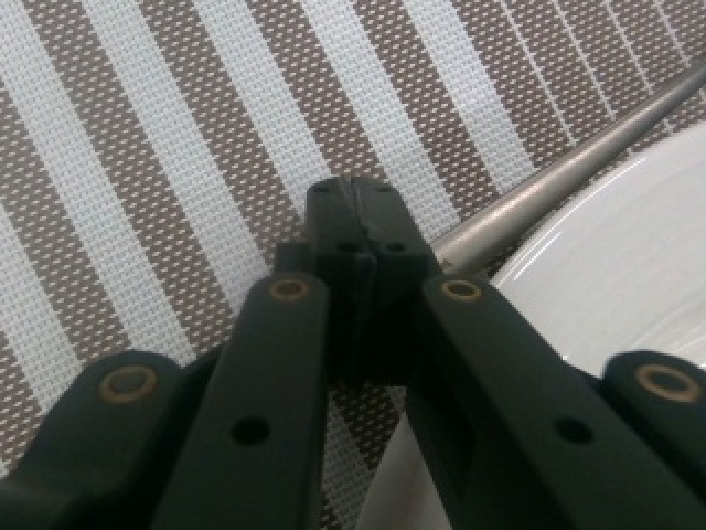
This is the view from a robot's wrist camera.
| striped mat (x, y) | x=69, y=166 |
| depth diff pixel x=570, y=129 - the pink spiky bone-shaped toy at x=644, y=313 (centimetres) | no pink spiky bone-shaped toy in this image |
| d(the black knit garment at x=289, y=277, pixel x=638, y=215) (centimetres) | not in this picture |
